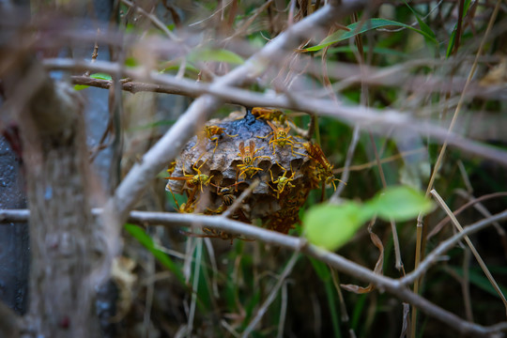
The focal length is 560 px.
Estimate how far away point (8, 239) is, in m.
0.370
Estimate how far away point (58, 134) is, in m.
0.245
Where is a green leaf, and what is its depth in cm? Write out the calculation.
Location: (363, 29)
Opposite edges: (303, 50), (432, 32)
Apparent span = √((432 - 303)² + (50 - 32)²) = 130 px
Physical span ≈ 8.0 cm
Distance = focal length × physical span / apparent span = 560 × 8.0 / 130 = 34.5 cm
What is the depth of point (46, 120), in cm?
23.9
